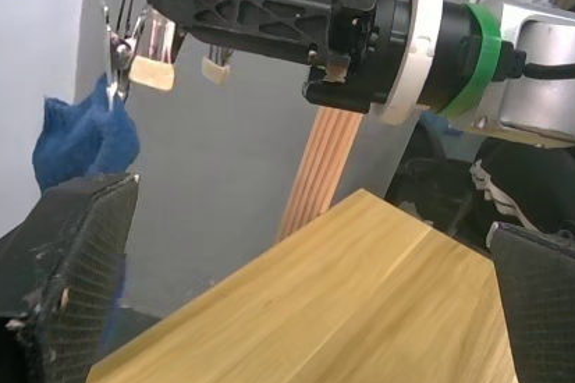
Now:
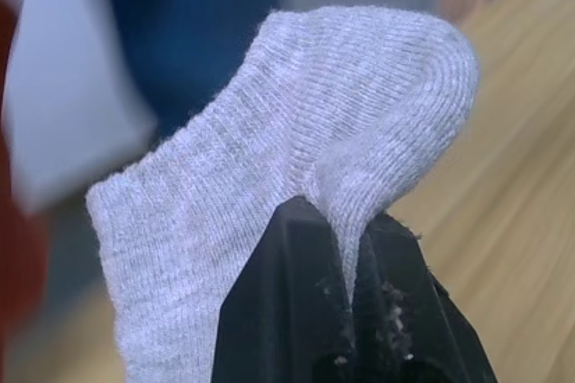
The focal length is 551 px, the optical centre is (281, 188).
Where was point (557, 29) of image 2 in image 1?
[375, 243]
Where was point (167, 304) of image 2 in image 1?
out of view
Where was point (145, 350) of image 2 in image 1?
out of view
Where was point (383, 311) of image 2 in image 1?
on the gripper
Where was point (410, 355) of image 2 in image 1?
on the gripper
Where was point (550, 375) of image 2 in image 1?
out of view
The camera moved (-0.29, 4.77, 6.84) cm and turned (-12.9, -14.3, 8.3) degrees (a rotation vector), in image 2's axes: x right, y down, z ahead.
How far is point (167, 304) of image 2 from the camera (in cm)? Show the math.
In image 1: out of view, so can't triangulate
Depth ≈ 12.1 cm
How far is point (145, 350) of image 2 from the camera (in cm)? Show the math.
In image 1: out of view, so can't triangulate
Depth ≈ 12.2 cm
